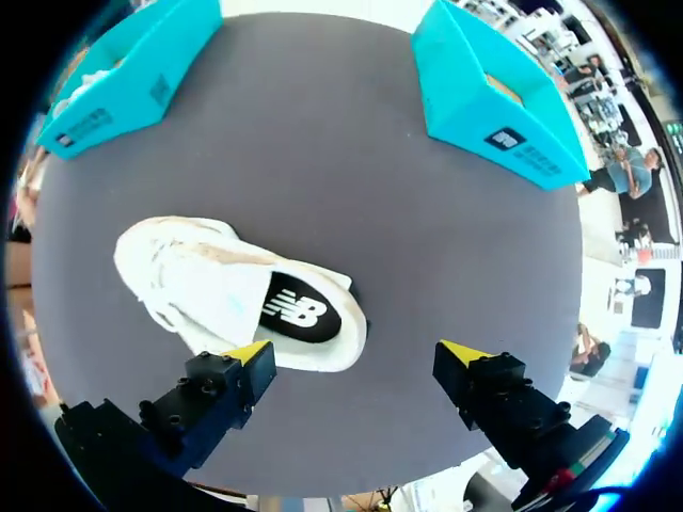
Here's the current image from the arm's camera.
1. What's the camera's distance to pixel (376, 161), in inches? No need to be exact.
11 inches
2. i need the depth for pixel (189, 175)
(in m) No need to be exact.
0.21 meters
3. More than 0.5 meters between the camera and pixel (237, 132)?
nope
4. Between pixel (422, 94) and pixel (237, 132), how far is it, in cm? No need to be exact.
29 centimeters
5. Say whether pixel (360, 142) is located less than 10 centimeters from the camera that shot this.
nope
